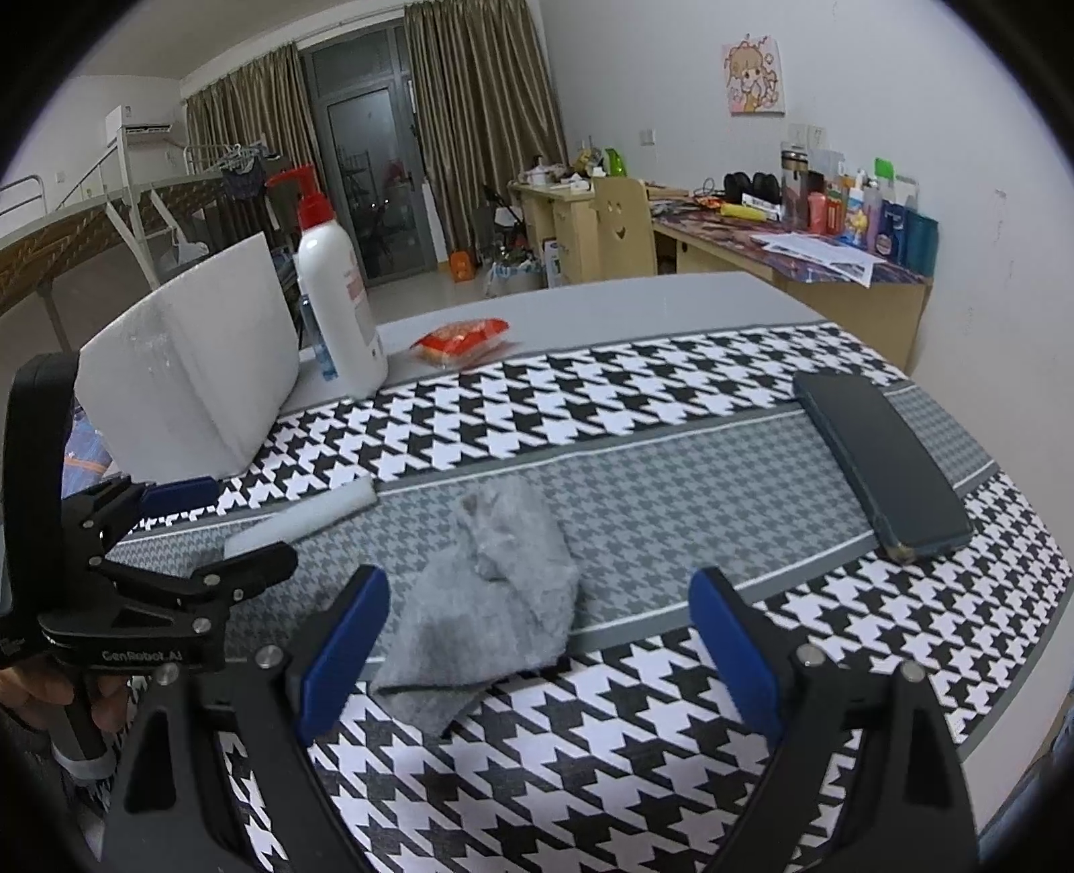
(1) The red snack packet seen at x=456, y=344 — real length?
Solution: 0.075 m
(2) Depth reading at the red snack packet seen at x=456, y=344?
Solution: 0.322 m
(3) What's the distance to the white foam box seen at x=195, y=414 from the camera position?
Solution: 0.222 m
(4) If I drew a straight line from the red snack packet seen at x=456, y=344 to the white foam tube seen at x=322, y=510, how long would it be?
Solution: 0.173 m
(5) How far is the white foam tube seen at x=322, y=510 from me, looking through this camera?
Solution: 0.214 m
